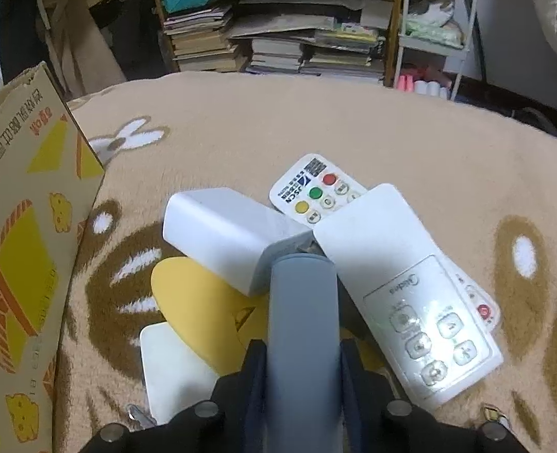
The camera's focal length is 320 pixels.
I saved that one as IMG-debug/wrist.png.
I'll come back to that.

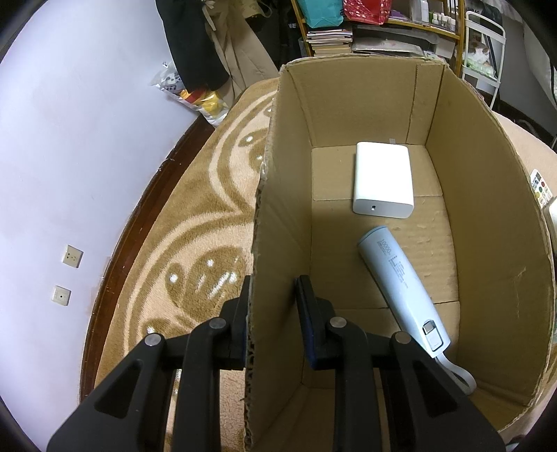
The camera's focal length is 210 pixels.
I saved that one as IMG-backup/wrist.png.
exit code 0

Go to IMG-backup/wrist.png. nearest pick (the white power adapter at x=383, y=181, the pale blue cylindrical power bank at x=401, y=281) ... pale blue cylindrical power bank
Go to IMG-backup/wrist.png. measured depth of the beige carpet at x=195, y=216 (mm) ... 262
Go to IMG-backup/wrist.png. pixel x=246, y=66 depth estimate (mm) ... 741
